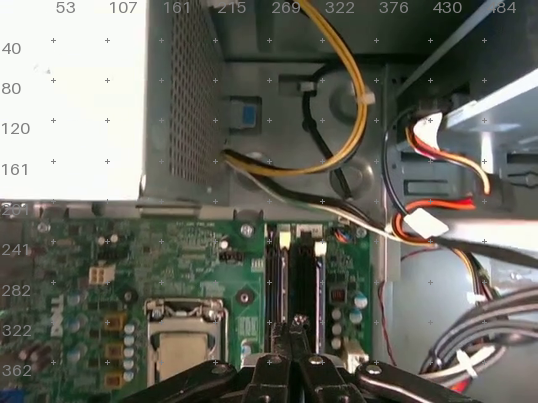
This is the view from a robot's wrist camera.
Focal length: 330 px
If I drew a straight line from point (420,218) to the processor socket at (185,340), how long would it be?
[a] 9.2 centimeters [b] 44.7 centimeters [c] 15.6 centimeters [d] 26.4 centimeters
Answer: [c]
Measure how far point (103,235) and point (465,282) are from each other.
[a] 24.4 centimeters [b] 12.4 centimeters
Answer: [a]
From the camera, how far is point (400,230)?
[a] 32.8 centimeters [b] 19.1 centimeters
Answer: [b]
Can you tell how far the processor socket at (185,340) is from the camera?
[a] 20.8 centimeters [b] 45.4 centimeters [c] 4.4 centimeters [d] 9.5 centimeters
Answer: [a]
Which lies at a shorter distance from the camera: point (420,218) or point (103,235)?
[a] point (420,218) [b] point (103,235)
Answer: [a]
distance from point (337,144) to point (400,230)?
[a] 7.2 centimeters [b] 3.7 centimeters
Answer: [a]
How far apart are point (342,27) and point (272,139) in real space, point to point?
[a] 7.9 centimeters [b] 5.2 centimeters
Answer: [a]
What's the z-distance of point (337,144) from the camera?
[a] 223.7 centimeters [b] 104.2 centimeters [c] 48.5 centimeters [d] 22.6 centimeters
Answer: [d]
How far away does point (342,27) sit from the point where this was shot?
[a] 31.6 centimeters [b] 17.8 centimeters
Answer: [b]
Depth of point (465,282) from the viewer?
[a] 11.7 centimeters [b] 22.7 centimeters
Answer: [b]
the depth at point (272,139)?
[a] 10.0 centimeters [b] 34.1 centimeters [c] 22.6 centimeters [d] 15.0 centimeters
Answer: [c]
